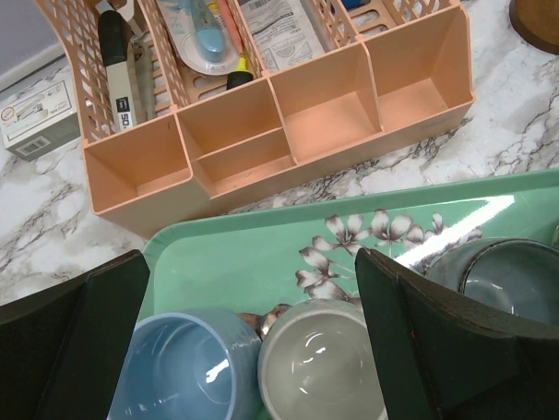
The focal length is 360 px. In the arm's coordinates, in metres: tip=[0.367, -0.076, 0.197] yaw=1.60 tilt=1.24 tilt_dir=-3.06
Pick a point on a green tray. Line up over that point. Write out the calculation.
Green tray: at (243, 262)
Going straight down, the gripper lands at: (291, 305)
Error right in the picture ≈ -0.043 m
Error up in the picture ≈ 0.039 m
Picture right, in the arm's axes = (cos(yaw), sin(yaw)) = (cos(1.60), sin(1.60)) = (-0.029, 1.000)
Picture up, in the arm's axes = (-sin(yaw), cos(yaw)) = (-1.000, -0.029)
Move = error right × picture right + error up × picture up = -0.043 × (-0.029, 1.000) + 0.039 × (-1.000, -0.029) = (-0.038, -0.044) m
Goal = tip + move = (0.367, -0.076) + (-0.038, -0.044) = (0.329, -0.120) m
Distance to move = √((-0.038)² + (-0.044)²) = 0.058 m
Lined up already (within 0.02 m)? 0.058 ≥ 0.02, so no
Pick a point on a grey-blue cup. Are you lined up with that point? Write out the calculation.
Grey-blue cup: at (187, 378)
Going straight down, the gripper lands at: (291, 305)
Error right in the picture ≈ -0.091 m
Error up in the picture ≈ -0.057 m
Picture right, in the arm's axes = (cos(yaw), sin(yaw)) = (cos(1.60), sin(1.60)) = (-0.029, 1.000)
Picture up, in the arm's axes = (-sin(yaw), cos(yaw)) = (-1.000, -0.029)
Move = error right × picture right + error up × picture up = -0.091 × (-0.029, 1.000) + (-0.057) × (-1.000, -0.029) = (0.060, -0.089) m
Goal = tip + move = (0.367, -0.076) + (0.060, -0.089) = (0.427, -0.165) m
Distance to move = √(0.060² + (-0.089)²) = 0.107 m
Lined up (within 0.02 m)? 0.107 ≥ 0.02, so no
